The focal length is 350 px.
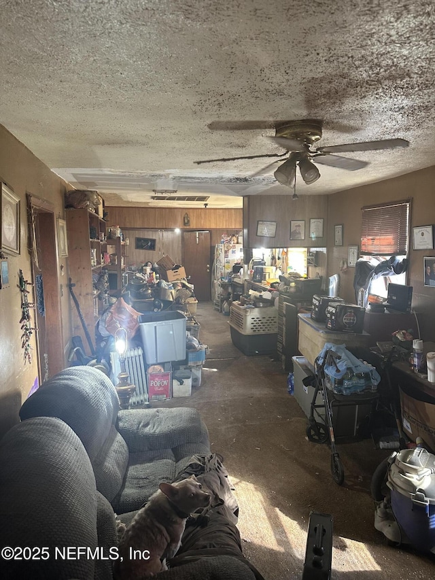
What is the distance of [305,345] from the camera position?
150 inches

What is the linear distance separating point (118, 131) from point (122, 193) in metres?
3.45

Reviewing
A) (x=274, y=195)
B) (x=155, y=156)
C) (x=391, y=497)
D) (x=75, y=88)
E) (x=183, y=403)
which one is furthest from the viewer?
(x=274, y=195)

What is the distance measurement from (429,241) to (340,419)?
5.88 ft

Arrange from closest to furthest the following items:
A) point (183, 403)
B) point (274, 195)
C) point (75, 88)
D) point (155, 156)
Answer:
point (75, 88) < point (155, 156) < point (183, 403) < point (274, 195)

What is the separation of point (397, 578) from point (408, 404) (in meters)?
1.22

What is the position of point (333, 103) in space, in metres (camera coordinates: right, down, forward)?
(0.57, -0.91, 1.73)

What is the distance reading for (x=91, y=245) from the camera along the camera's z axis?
498 centimetres

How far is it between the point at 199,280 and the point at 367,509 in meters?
7.90

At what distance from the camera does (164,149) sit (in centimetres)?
263

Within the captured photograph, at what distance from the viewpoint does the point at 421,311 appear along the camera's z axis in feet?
11.0

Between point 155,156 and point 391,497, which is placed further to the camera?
point 155,156

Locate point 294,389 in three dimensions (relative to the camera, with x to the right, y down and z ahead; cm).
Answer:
(87, 112, 398)

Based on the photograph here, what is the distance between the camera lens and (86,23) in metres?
1.05

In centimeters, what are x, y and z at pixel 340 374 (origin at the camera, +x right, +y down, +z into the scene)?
(102, 71, 293)

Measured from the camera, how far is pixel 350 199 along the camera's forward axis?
4.59m

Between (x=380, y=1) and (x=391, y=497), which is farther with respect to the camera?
(x=391, y=497)

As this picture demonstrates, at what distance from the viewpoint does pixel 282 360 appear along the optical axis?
4.98 meters

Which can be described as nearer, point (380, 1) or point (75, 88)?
point (380, 1)

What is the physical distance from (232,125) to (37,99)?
1.02 m

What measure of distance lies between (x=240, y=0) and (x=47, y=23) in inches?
22.6

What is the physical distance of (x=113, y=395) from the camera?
93.5 inches

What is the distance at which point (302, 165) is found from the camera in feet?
7.30
